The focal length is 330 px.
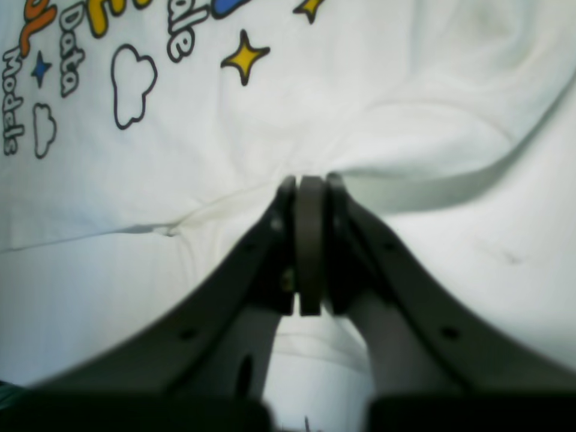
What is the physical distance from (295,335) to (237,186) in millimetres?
95

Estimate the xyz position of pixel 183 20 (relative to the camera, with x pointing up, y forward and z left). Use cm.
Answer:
(13.5, 23.3, 7.1)

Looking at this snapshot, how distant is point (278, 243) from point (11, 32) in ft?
1.428

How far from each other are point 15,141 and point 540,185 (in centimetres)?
44.1

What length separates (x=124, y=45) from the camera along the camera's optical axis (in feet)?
0.871

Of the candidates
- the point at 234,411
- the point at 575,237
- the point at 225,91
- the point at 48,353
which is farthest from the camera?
the point at 48,353

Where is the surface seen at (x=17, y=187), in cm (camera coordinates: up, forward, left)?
(2.8, 34.8, 26.4)

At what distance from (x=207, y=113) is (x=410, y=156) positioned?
136mm

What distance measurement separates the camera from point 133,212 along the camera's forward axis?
25.7cm

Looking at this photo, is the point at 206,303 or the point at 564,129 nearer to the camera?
the point at 206,303

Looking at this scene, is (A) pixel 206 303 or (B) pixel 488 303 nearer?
(A) pixel 206 303

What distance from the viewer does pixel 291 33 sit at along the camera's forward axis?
19.0 cm

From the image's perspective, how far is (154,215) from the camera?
0.245 meters

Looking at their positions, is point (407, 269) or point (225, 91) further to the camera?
point (225, 91)

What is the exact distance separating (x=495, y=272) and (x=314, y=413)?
12.2 centimetres

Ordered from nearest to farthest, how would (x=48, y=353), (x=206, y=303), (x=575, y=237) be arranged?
(x=206, y=303) < (x=575, y=237) < (x=48, y=353)

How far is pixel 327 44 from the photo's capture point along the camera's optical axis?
17.9cm

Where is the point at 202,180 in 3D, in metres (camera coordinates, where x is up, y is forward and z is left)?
(0.023, 0.222, 0.055)

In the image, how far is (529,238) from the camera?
13.2 cm

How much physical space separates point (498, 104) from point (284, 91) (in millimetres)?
113

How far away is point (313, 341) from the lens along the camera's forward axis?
0.181 metres

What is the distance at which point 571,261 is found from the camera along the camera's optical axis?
0.409 feet

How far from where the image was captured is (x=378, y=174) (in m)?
0.156
